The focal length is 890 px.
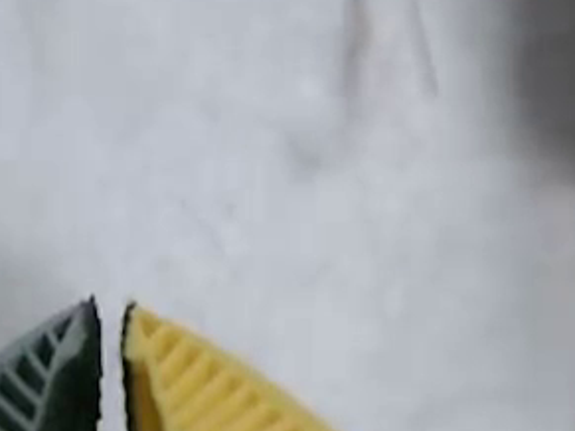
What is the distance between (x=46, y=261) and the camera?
0.16m

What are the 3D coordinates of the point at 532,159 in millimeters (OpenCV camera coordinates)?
(43, -10, 168)

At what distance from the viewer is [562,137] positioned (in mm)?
169

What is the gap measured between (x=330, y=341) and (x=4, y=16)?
0.09m

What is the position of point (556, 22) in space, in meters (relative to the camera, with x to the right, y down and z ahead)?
(0.049, -0.036, 0.173)

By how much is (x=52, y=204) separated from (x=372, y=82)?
2.48 inches

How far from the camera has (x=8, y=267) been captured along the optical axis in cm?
15.6

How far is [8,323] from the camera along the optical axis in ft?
0.51

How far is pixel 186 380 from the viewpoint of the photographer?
0.12 meters

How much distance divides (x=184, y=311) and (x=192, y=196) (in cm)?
2.1

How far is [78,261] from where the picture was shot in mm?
157

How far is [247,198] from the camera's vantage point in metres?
0.16

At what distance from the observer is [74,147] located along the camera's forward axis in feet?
0.53

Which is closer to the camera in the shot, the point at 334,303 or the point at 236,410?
the point at 236,410

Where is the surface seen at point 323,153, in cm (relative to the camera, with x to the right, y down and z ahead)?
(0.6, -1.1, 16.4)

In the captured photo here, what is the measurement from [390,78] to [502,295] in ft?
0.14

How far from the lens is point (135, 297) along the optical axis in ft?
0.52

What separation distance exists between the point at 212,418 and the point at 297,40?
83 mm

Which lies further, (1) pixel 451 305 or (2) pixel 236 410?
(1) pixel 451 305

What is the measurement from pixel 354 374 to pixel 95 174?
0.06 metres
